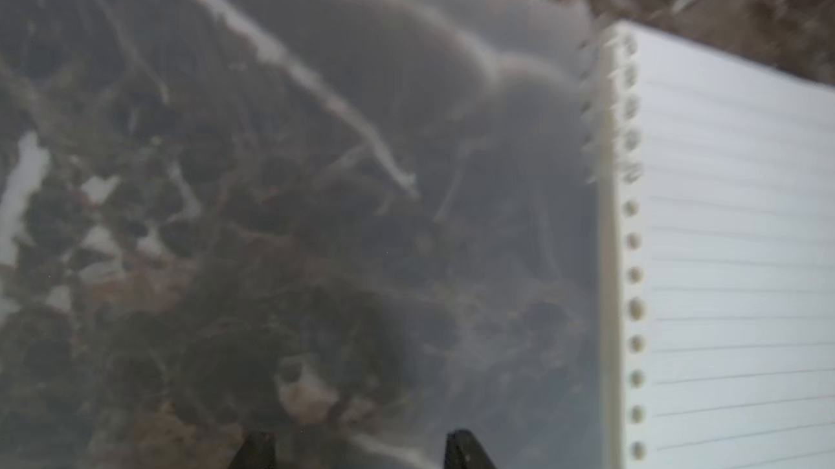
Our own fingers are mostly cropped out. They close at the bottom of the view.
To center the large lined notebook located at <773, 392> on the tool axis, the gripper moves 15 cm right and 4 cm down.
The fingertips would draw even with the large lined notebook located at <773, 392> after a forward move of 5 cm.
